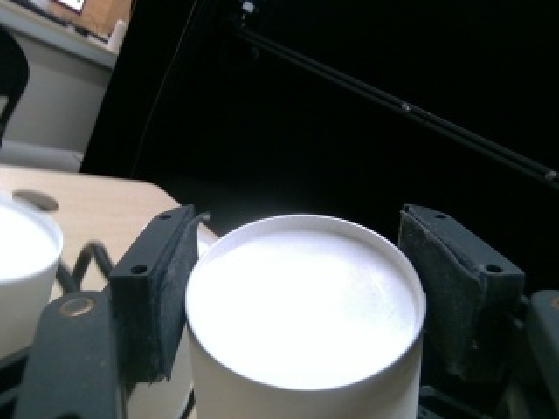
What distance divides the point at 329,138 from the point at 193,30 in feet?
2.222

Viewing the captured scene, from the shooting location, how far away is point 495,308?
0.238 feet

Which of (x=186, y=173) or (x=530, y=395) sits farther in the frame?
(x=186, y=173)

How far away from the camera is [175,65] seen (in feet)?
4.678

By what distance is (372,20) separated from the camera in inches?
44.45

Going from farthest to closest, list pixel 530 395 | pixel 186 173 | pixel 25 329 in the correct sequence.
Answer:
pixel 186 173
pixel 25 329
pixel 530 395

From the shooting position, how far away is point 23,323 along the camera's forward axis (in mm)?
117

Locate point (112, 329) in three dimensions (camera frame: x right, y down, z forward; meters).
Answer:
(-0.028, 0.020, 0.062)

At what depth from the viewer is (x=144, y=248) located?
7.9cm

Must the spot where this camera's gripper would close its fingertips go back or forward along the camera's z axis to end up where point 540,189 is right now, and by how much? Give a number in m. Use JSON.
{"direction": "forward", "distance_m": 0.817}

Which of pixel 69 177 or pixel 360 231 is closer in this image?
pixel 360 231

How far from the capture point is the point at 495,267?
0.074 meters

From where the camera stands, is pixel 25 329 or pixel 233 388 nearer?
pixel 233 388

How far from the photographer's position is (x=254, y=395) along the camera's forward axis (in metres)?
0.070

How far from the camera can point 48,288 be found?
12.4cm

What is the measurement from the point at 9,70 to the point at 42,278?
0.913m

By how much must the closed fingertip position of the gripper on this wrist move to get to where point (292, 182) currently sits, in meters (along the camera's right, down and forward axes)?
(0.037, -0.098, 1.156)

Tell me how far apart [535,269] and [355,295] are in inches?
41.54

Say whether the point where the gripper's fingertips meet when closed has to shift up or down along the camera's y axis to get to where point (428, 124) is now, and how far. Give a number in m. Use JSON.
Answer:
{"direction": "up", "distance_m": 0.235}

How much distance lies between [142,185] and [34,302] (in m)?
0.550

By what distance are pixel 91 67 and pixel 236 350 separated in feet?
5.823

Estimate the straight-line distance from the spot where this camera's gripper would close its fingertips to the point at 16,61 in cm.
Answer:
94.0

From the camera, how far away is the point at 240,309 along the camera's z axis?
8.3 cm

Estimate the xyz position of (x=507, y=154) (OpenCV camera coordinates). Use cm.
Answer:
(55.6, -13.5, 94.8)

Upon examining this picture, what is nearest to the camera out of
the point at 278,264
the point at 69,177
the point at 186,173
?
the point at 278,264

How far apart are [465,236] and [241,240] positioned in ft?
0.173

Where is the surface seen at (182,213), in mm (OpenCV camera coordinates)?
(-25, 1, 96)
